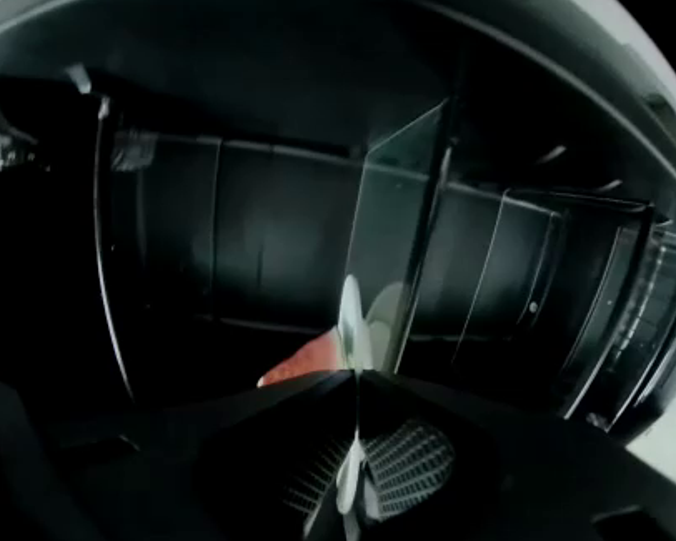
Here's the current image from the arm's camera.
Prompt: Estimate how far from the lens the point at (x=488, y=305) is. Reply in plain English.
Response: The z-distance from the camera to the point at (x=488, y=305) is 0.409m.

Prompt: Estimate how far from the lens the point at (x=270, y=300) is. Reply in plain English.
Response: The z-distance from the camera to the point at (x=270, y=300) is 0.392m.

Prompt: Estimate how far from the lens the point at (x=478, y=293) is. Reply in plain English.
Response: The z-distance from the camera to the point at (x=478, y=293) is 0.397m.

Prompt: Estimate how far from the lens the point at (x=312, y=240) is. Reply in plain English.
Response: The z-distance from the camera to the point at (x=312, y=240) is 0.362m.

